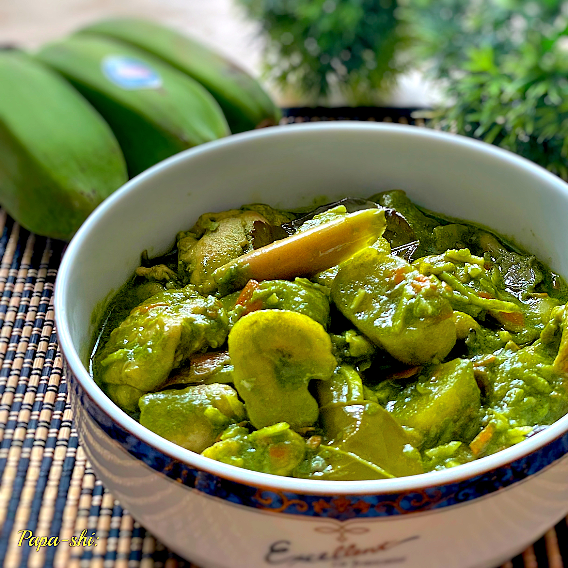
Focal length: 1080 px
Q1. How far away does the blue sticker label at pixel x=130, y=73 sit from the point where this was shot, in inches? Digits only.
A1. 18.9

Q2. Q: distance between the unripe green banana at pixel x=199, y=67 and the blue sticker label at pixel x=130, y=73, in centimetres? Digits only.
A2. 4.2

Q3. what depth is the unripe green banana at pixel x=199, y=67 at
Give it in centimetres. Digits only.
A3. 50.9

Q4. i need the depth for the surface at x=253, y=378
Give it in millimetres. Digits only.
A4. 299

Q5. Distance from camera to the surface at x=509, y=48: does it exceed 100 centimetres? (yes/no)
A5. No.

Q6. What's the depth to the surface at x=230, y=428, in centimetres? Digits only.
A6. 30.1

